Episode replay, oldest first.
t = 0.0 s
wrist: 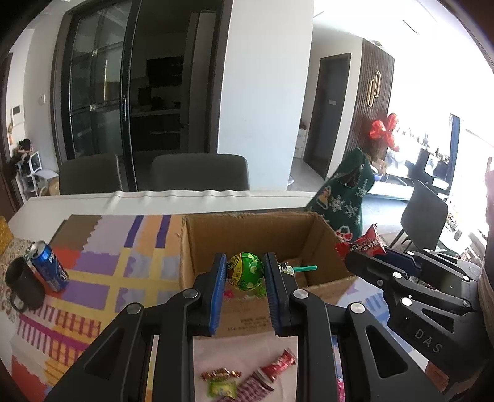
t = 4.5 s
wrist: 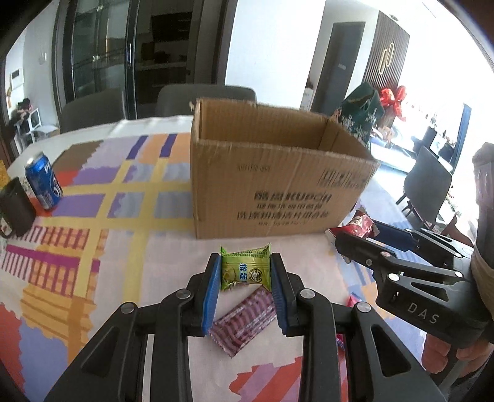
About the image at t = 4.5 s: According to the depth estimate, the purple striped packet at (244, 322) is 7.3 inches from the camera.
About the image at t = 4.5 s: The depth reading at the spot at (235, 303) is 8.1 inches.
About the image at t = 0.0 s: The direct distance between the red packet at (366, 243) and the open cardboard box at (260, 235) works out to 8.4 inches.
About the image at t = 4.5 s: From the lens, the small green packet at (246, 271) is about 4.5 inches away.
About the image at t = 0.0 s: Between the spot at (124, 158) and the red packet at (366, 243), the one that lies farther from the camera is the spot at (124, 158).
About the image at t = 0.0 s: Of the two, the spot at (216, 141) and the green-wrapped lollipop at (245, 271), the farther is the spot at (216, 141).
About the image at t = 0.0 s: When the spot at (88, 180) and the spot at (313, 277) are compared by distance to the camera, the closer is the spot at (313, 277).
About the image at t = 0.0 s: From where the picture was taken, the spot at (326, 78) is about 102.2 inches away.
